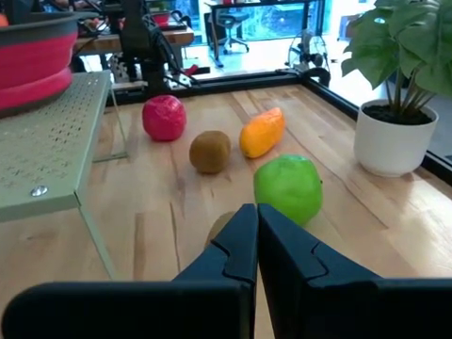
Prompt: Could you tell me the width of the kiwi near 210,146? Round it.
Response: Somewhere near 6 centimetres.

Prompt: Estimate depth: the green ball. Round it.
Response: I'd say 31 centimetres.

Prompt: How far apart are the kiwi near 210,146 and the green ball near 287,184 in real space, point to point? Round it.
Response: That's roughly 15 centimetres.

